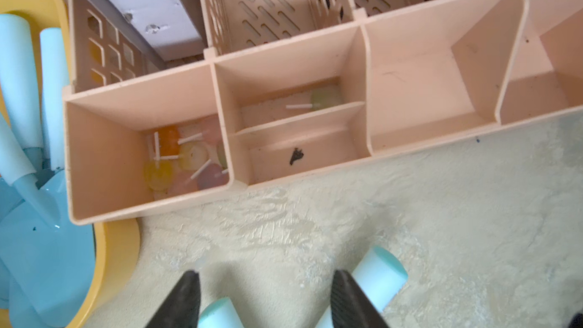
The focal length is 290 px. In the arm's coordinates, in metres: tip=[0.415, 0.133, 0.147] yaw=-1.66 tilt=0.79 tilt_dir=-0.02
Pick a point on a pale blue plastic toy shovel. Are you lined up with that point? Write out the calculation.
Pale blue plastic toy shovel: at (45, 253)
Going straight down, the gripper lands at: (278, 261)
Gap right in the picture ≈ -0.160 m
Gap up in the picture ≈ 0.006 m
Picture right, in the arm's axes = (cos(yaw), sin(yaw)) = (cos(-1.66), sin(-1.66)) = (-0.089, -0.996)
Picture up, in the arm's axes = (-sin(yaw), cos(yaw)) = (0.996, -0.089)
Move = gap right * picture right + gap up * picture up = -0.160 * (-0.089, -0.996) + 0.006 * (0.996, -0.089) = (0.020, 0.159) m
New position = tip + move = (0.415, 0.133) + (0.020, 0.159) = (0.435, 0.292) m
Distance to move = sqrt(0.020^2 + 0.159^2) = 0.160 m
Lined up (within 0.02 m)? 0.160 >= 0.02, so no
